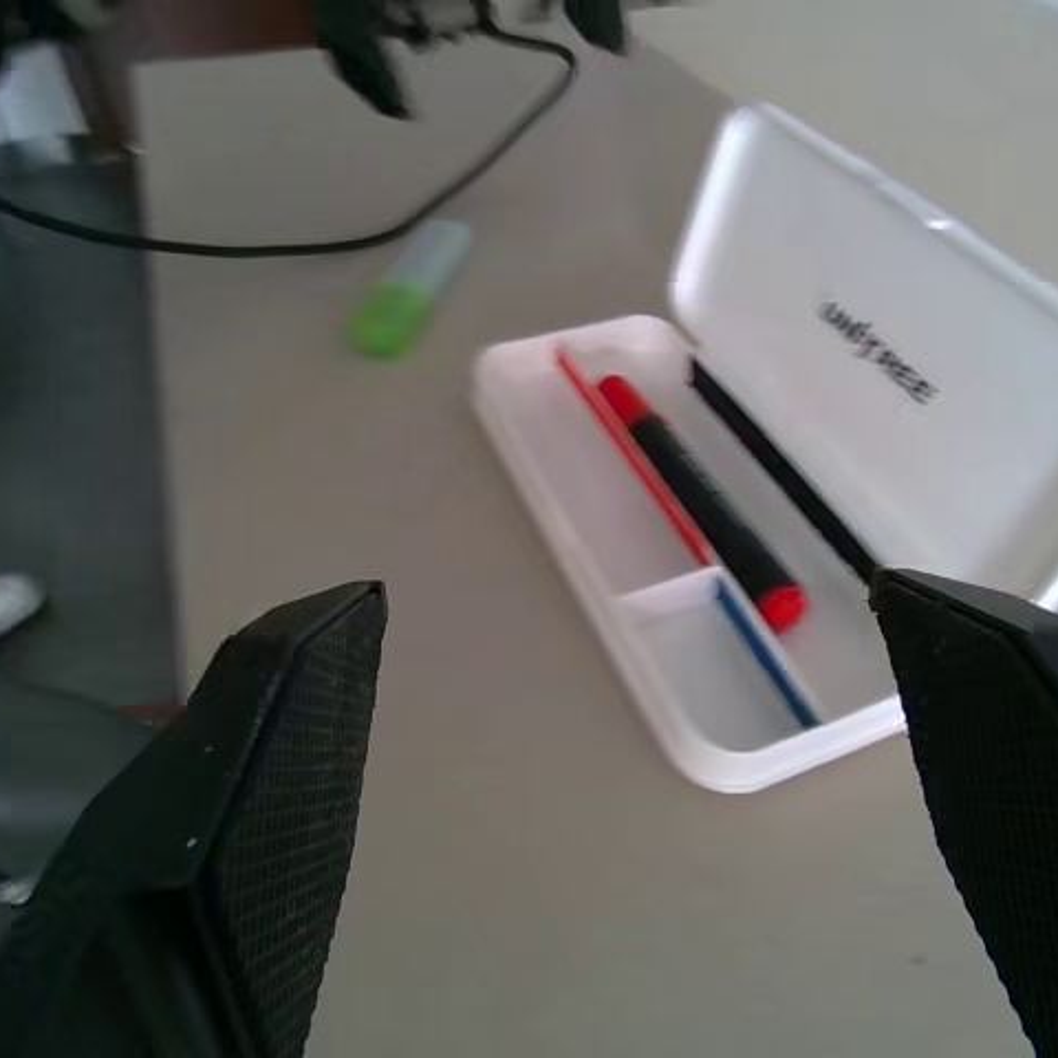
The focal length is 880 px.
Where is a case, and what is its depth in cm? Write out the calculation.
Location: (984, 430)
Edge pixels: (602, 639), (1004, 255)
Size in the image = sqrt((1004 - 602)^2 + (639 - 255)^2) = 556 px
Real size ≈ 14.8 cm
Depth = focal length * real size / size in the image = 880 * 14.8 / 556 = 23.4 cm
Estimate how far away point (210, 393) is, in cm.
35.0
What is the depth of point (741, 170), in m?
0.312
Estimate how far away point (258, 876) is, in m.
0.064
